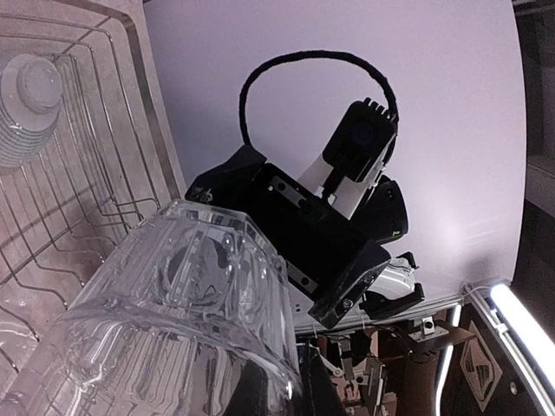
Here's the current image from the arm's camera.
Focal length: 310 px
[INFO] the spot at (480, 230) vs the spot at (332, 80) farther: the spot at (480, 230)
[INFO] the spot at (414, 41) vs the spot at (544, 197) farther: the spot at (544, 197)
[INFO] the spot at (473, 361) vs the spot at (532, 217) farther: the spot at (473, 361)
[INFO] point-to-point distance the spot at (414, 41)–the spot at (473, 361): 425.1 centimeters
[INFO] Euclidean the spot at (218, 115)–the spot at (332, 80): 27.5 centimeters
